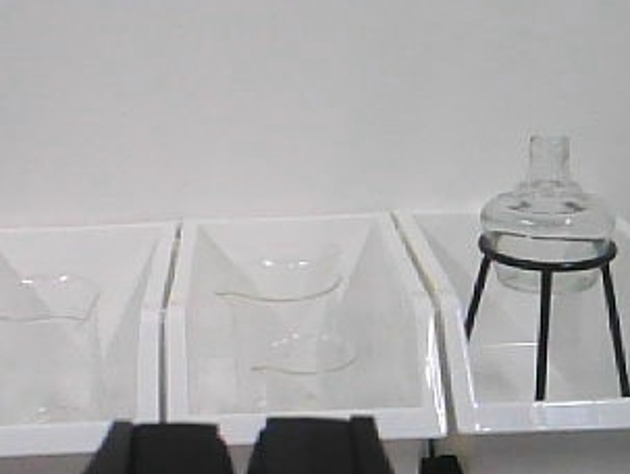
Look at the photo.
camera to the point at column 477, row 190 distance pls about 767 millimetres
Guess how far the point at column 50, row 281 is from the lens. about 715 millimetres
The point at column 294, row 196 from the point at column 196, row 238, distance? about 85 millimetres
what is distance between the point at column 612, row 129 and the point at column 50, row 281 about 415 millimetres
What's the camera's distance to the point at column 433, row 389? about 572 millimetres
